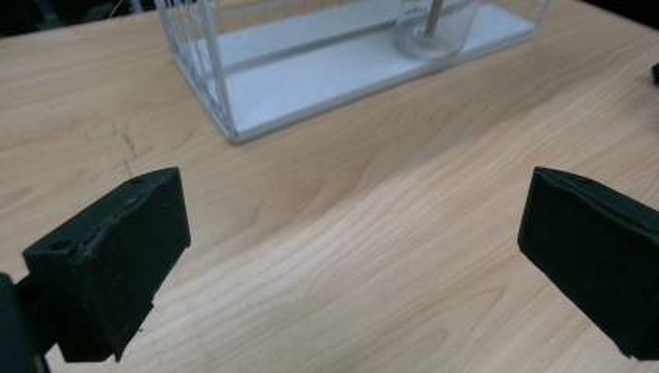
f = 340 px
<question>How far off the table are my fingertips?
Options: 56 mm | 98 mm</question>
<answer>98 mm</answer>
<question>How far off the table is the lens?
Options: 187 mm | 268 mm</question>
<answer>187 mm</answer>
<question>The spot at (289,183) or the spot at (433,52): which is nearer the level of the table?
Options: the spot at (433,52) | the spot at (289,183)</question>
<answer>the spot at (289,183)</answer>
